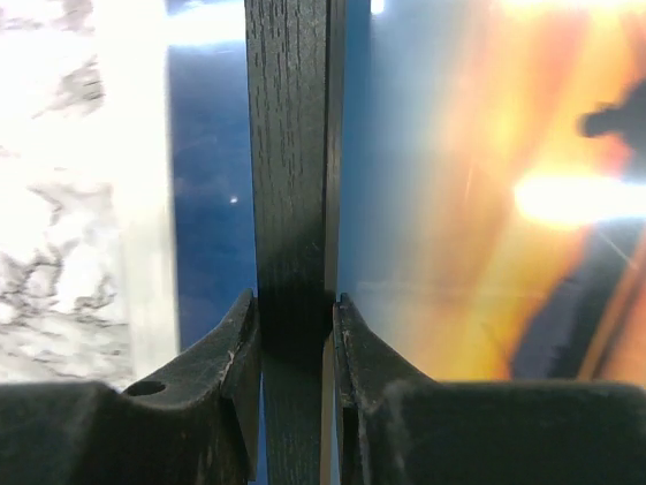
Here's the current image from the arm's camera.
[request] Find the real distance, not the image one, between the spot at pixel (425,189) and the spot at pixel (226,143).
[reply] roughly 7.1 centimeters
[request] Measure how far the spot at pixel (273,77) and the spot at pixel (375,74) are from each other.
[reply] roughly 4.0 centimeters
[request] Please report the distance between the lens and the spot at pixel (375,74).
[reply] roughly 13.9 centimeters
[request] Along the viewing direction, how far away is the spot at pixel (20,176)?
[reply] roughly 18.9 centimeters
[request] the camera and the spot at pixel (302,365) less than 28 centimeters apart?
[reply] yes
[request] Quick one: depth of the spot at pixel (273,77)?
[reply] roughly 11.3 centimeters
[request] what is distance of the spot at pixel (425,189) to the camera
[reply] roughly 15.0 centimeters
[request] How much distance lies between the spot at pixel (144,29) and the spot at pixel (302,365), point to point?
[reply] roughly 12.4 centimeters
